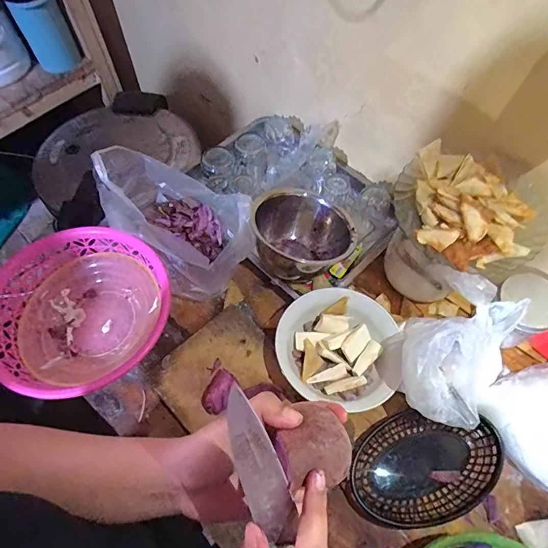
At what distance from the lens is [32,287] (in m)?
0.618

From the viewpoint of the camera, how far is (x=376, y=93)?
652mm

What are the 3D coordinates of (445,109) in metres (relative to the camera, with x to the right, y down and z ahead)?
(0.249, -0.238, 0.574)

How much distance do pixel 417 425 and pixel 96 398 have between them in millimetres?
475

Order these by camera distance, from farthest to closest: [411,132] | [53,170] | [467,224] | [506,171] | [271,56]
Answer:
[53,170] → [271,56] → [411,132] → [506,171] → [467,224]

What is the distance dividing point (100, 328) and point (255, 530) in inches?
18.69

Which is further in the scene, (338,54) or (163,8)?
(163,8)

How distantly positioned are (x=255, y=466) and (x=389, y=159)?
0.615 metres

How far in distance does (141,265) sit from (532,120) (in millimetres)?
584

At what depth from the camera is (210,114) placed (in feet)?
3.413

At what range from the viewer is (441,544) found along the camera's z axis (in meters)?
0.458

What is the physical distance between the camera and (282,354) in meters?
0.583

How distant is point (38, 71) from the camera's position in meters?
0.987

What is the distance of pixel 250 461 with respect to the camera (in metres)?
0.220

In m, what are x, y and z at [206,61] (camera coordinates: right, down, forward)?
(-0.156, -0.493, 0.920)

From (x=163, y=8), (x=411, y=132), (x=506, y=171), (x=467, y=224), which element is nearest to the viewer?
(x=467, y=224)

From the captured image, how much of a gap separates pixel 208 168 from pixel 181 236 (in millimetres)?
136

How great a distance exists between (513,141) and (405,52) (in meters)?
0.197

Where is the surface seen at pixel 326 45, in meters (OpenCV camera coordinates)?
(0.087, -0.374, 0.650)

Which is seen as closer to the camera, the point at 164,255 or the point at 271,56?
the point at 164,255

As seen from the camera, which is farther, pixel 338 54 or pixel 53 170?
pixel 53 170

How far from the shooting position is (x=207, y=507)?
286mm

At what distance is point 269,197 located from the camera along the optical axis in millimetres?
655
